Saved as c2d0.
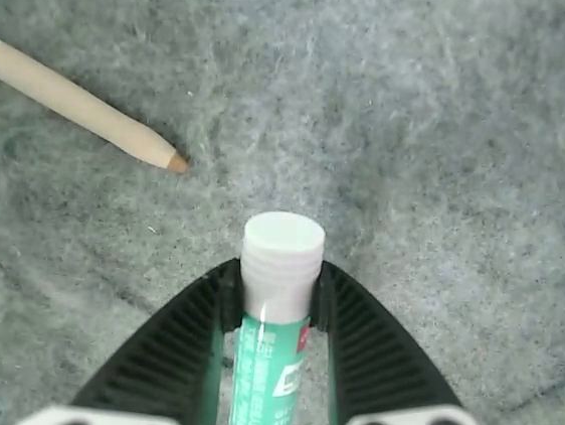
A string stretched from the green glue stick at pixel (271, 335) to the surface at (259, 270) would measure 1.9 cm.
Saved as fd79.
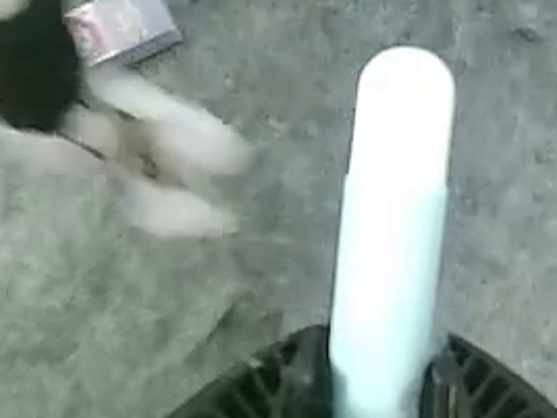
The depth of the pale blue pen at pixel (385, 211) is 12.3 cm.
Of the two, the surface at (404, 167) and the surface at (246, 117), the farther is the surface at (246, 117).
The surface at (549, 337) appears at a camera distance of 26.7 cm.
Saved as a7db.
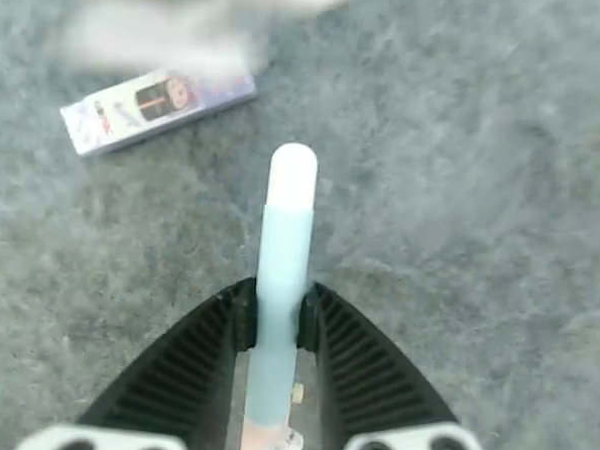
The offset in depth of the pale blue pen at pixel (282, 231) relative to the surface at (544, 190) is -4.4 cm.
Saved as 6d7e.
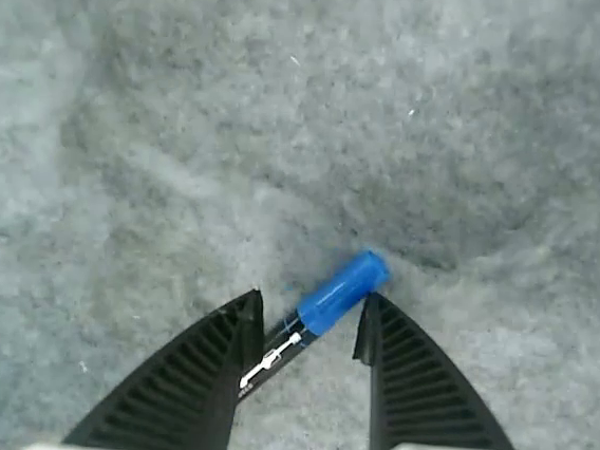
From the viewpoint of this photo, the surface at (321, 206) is 13.5 cm away.
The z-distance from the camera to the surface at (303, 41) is 12.6 cm.
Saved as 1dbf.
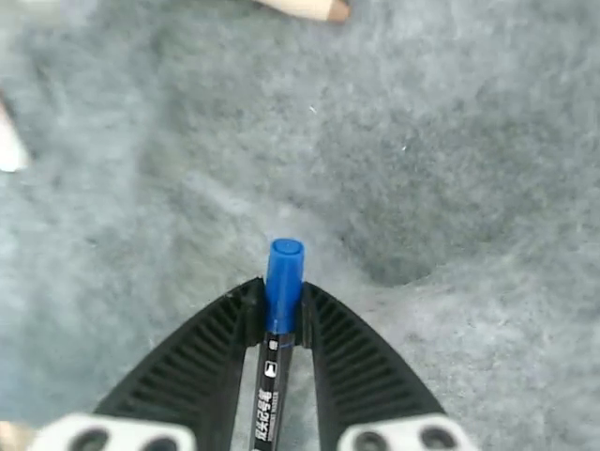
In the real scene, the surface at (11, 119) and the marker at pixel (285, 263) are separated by 12.1 cm, point to point.
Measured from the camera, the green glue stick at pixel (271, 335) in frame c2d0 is 12.4 cm away.
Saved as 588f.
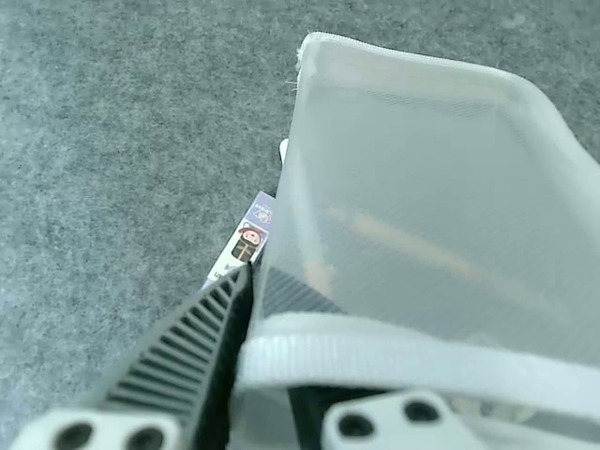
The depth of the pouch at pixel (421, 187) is 17.8 cm.
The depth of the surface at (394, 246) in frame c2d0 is 17.3 cm.
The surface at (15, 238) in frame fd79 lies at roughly 28.3 cm from the camera.
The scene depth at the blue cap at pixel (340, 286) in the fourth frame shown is 13.2 cm.
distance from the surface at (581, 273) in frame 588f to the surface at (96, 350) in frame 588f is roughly 21.3 cm
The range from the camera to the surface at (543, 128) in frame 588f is 18.6 cm.
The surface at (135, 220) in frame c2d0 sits 17.6 cm from the camera.
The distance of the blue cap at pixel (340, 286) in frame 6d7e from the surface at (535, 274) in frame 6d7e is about 5.4 cm.
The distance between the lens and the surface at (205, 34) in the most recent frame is 23.2 cm.
